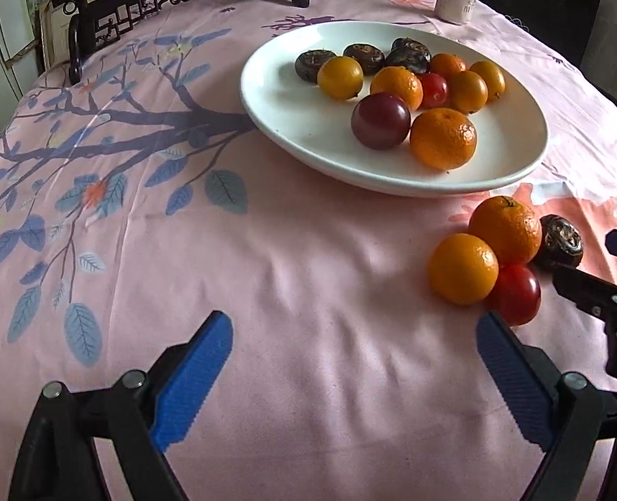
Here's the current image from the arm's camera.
Of the large mandarin @ <505, 230> and the surface at <128, 31>, nearest the camera position is the large mandarin @ <505, 230>.
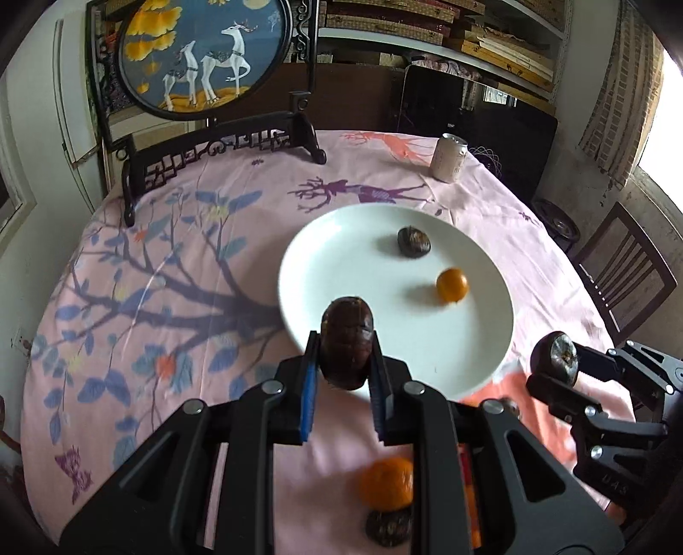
Of the surface at <353, 193> and the surface at <443, 352>, nearest the camera position is the surface at <443, 352>.
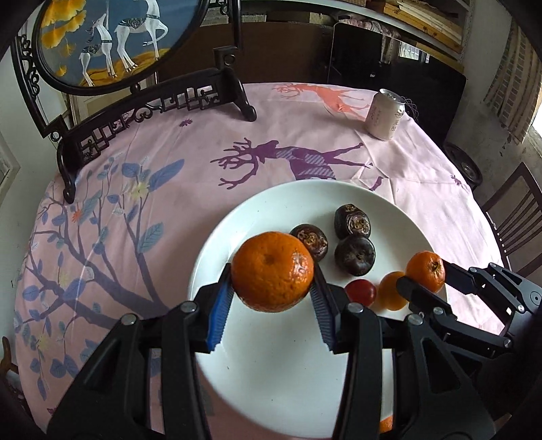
Of the mandarin @ <272, 270> and the white plate @ <271, 382>, nearest the camera position is the mandarin.
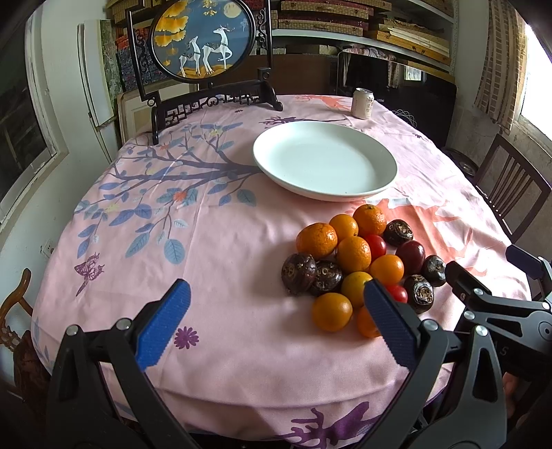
Of the surface at <185, 200> and the surface at <423, 140>, nearest the camera position is the surface at <185, 200>.
